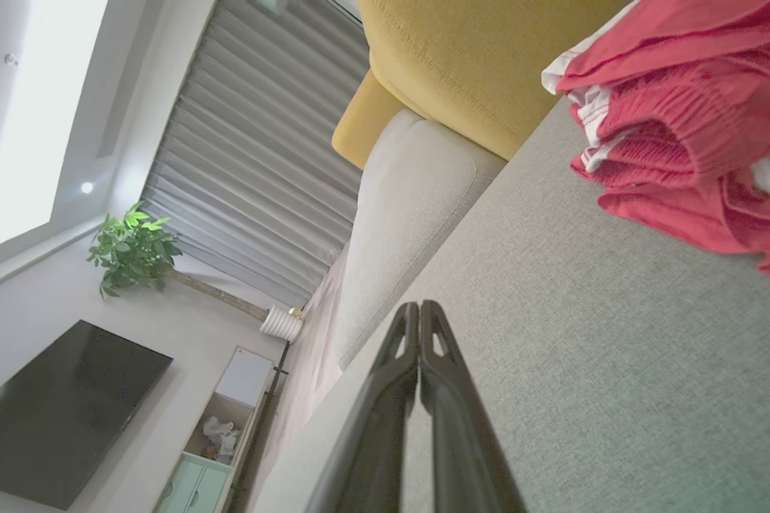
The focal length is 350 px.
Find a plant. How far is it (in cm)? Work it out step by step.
Position in the image: (131, 250)
Endpoints: (120, 218), (147, 288)
Apparent span = √((147 − 120)² + (288 − 218)²) = 75 px
Real span ≈ 68.5 cm
Depth = focal length × real span / apparent span = 350 × 68.5 / 75 = 319.7 cm
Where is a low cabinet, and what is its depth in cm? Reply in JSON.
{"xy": [223, 427], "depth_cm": 256.0}
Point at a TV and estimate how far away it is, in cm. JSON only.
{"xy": [53, 413], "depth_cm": 207.9}
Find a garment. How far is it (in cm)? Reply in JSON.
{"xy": [715, 135], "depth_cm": 11.6}
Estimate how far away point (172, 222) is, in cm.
384.4
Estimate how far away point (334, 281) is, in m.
3.516
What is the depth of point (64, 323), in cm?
259.9
